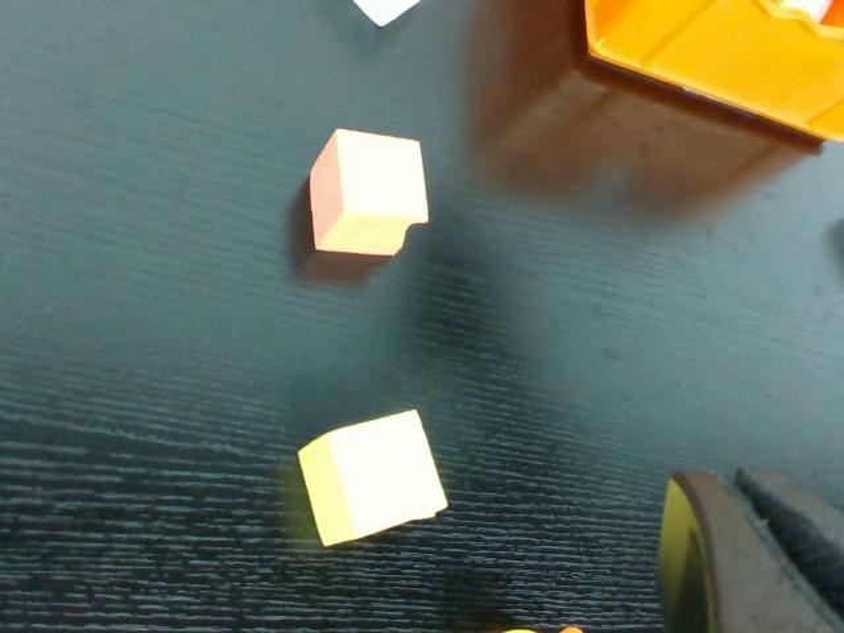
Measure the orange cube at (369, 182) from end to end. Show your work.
Physical size ≈ 5.2 cm
Edge pixels: (369, 133), (369, 253)
Size in pixels = 253 - 133 = 120 px
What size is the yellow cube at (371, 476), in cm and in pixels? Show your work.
Physical size ≈ 4.8 cm
Edge pixels: (309, 495), (431, 459)
Size in pixels = √((431 - 309)² + (495 - 459)²) = 127 px
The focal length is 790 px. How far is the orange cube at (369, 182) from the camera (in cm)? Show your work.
Distance = focal length · physical size / size in pixels = 790 · 5.2 / 120 = 34.2 cm
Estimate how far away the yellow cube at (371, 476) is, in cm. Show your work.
Distance = focal length · physical size / size in pixels = 790 · 4.8 / 127 = 29.9 cm
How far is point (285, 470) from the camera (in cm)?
30.3
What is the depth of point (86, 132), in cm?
31.7
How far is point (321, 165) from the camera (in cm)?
33.8
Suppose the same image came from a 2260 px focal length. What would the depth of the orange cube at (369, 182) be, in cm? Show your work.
Distance = focal length · physical size / size in pixels = 2260 · 5.2 / 120 = 97.9 cm
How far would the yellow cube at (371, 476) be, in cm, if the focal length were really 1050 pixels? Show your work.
Distance = focal length · physical size / size in pixels = 1050 · 4.8 / 127 = 39.7 cm
